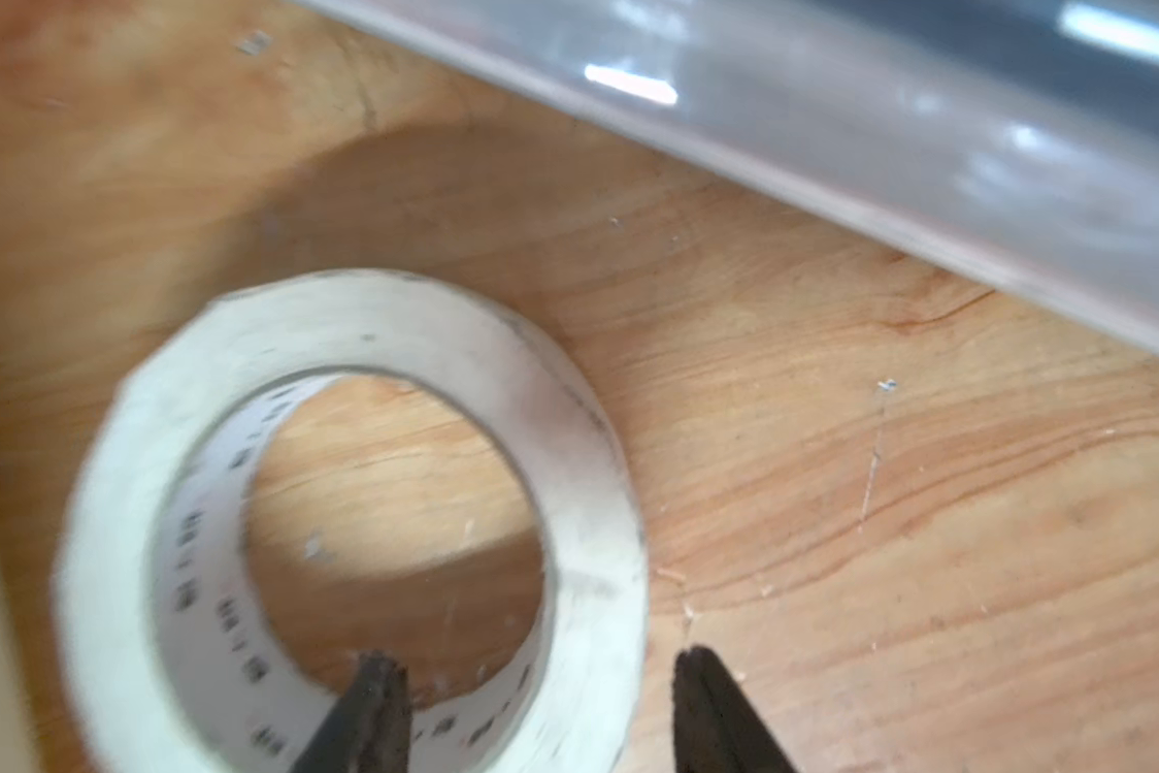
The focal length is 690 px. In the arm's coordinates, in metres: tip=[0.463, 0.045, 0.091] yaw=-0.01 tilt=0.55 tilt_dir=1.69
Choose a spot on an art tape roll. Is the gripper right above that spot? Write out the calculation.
Art tape roll: at (197, 703)
Going straight down, the gripper lands at: (556, 597)
Gap right in the image ≈ -0.074 m
Gap up in the image ≈ -0.023 m
Image right, in the arm's axes = (cos(yaw), sin(yaw)) = (cos(-0.01), sin(-0.01)) = (1.000, -0.010)
Image up, in the arm's axes = (-sin(yaw), cos(yaw)) = (0.010, 1.000)
Move = gap right × image right + gap up × image up = -0.074 × (1.000, -0.010) + (-0.023) × (0.010, 1.000) = (-0.074, -0.022) m
Goal = tip + move = (0.463, 0.045) + (-0.074, -0.022) = (0.389, 0.023) m
Length of the move = √((-0.074)² + (-0.022)²) = 0.077 m
Lined up (within 0.02 m)? 0.077 ≥ 0.02, so no
